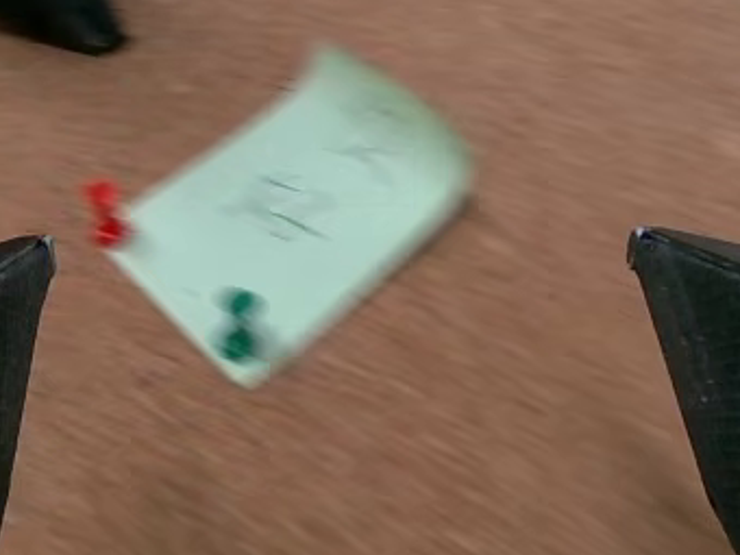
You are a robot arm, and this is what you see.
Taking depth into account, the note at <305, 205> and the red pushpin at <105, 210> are 4 centimeters apart.
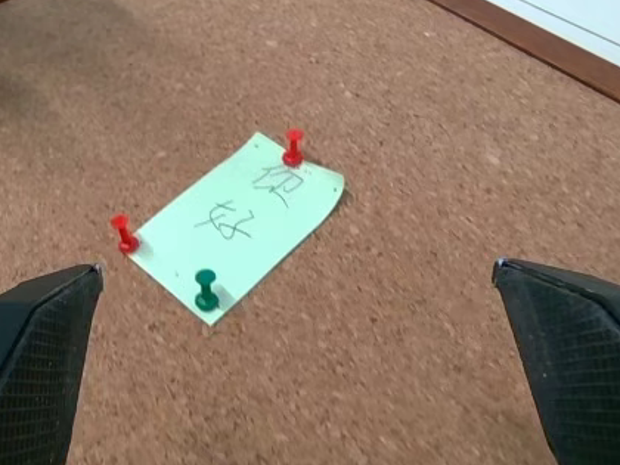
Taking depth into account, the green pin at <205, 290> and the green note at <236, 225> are 3 centimeters apart.
